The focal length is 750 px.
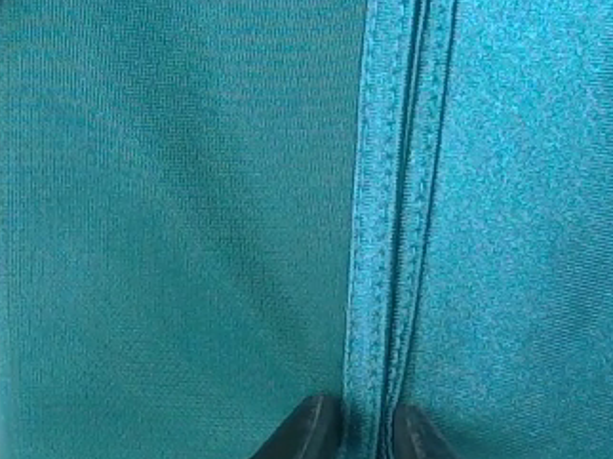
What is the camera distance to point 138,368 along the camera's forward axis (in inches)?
6.01

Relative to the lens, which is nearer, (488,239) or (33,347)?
(488,239)

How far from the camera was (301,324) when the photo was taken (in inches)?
5.69

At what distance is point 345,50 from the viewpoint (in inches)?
5.41

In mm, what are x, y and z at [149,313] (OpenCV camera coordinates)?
(-31, 17, 151)

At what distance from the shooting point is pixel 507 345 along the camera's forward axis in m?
0.135

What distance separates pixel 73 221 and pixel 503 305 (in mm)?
85

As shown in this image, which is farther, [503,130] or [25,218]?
[25,218]

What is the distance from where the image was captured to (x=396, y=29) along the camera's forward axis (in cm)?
13.4

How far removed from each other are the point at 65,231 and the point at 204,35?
4.7 centimetres

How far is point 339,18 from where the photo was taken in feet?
0.450

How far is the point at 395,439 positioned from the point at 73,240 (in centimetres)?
7.5

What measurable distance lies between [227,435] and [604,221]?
0.084 metres

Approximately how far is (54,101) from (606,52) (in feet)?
0.330

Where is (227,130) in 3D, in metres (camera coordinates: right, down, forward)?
(-0.014, -0.018, 0.145)

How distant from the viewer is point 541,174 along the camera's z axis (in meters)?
0.131

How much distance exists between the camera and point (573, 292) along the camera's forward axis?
13.2cm

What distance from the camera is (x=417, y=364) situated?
5.51 inches

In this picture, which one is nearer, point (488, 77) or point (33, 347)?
point (488, 77)

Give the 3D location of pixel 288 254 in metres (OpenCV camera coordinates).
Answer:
(-0.003, 0.005, 0.144)

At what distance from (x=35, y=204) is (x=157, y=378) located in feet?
0.136
